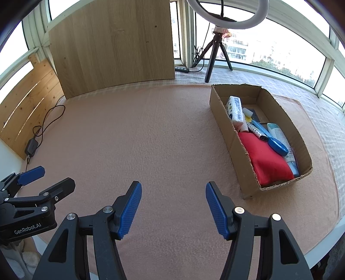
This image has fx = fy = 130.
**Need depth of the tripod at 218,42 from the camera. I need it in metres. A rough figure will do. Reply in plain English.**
The estimated depth of the tripod at 218,42 from the camera is 0.33 metres.

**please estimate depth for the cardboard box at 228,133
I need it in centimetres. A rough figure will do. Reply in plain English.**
The depth of the cardboard box at 228,133 is 24 centimetres.

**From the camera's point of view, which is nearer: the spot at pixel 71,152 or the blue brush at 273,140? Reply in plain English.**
Between the spot at pixel 71,152 and the blue brush at 273,140, the lens is nearest to the blue brush at 273,140.

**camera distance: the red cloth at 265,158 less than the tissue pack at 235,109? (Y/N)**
Y

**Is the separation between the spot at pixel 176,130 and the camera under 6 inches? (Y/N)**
N

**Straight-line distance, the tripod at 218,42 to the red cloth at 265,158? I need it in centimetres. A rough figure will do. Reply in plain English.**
Going straight from the tripod at 218,42 to the red cloth at 265,158 covers 42 centimetres.

